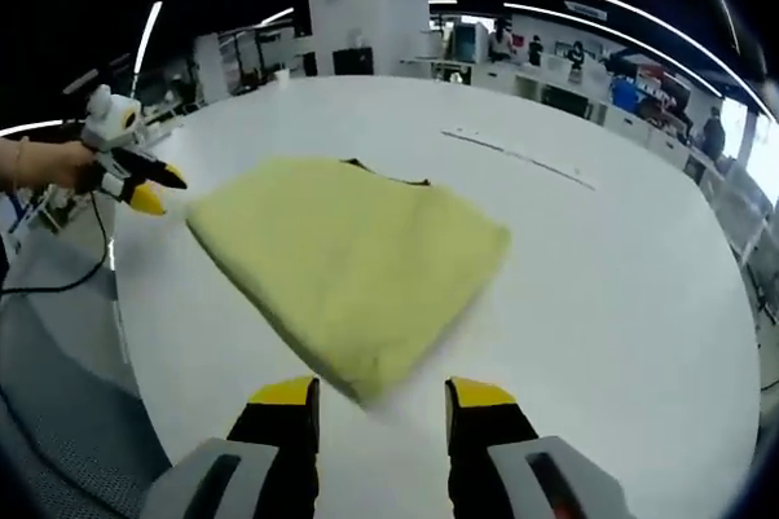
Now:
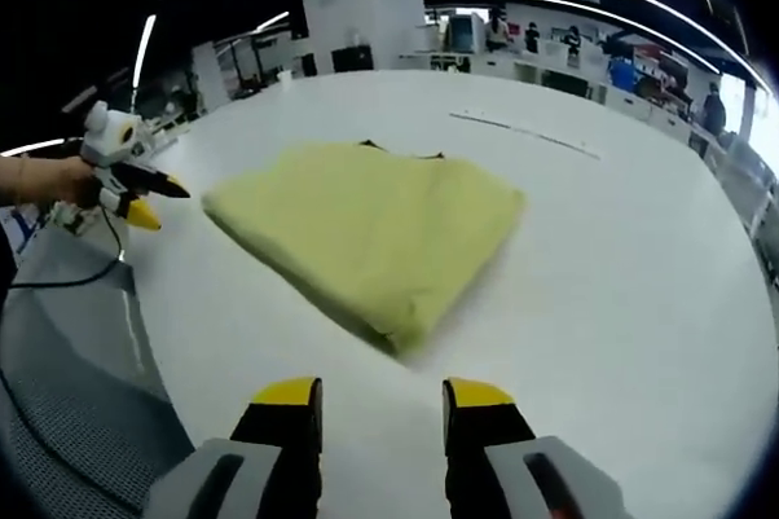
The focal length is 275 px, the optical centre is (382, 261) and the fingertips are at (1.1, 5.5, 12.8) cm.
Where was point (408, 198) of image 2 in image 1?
[386, 231]
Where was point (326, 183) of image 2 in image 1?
[306, 204]
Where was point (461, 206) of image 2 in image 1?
[440, 244]
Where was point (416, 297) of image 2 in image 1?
[381, 348]
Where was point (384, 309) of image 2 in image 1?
[351, 356]
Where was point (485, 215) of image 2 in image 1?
[464, 256]
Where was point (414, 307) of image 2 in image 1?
[378, 360]
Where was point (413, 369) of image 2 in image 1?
[379, 419]
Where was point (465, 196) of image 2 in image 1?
[445, 232]
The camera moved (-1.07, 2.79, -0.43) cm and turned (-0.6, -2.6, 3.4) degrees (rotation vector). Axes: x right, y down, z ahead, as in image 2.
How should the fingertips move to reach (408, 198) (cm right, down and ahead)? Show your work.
Same point in image 1: (386, 231)
Lens distortion: small
With the camera's turn undone = (386, 231) rotated by (0.6, 2.6, -3.4) degrees = (397, 227)
Shift in y = 227 − 198 = 29 px
Pixels from centre = 227 − 261 = -34 px
Depth = (focal length × move down − pixels from centre × move ahead) / shift = (275 × 2.79 − (-34) × (-0.43)) / 29 = (767.25 − 14.62) / 29 = 752.63 / 29 = 26.0 cm
Right of the camera = (x − centre x) × depth / focal length = (408 − 382) × 26.0 / 275 = 2.5 cm
Down from the camera = (y − centre y) × depth / focal length = (198 − 261) × 26.0 / 275 = -6.0 cm
Offset = (right, down, depth) − fingertips = (2.5, -6.0, 26.0) − (1.1, 5.5, 12.8) = (1.4, -11.5, 13.2) cm
Would the fingertips close on that exact spot? no
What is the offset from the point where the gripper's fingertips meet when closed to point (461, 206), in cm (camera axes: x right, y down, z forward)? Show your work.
Same point in image 1: (440, 244)
Lens distortion: too large to triangulate
Estimated depth ≈ 23.1 cm
Right of the camera ≈ 6.9 cm
Down from the camera ≈ -4.8 cm
Offset = (right, down, depth) − fingertips = (6.9, -4.8, 23.1) − (1.1, 5.5, 12.8) = (5.8, -10.3, 10.3) cm
Would the fingertips close on that exact spot? no
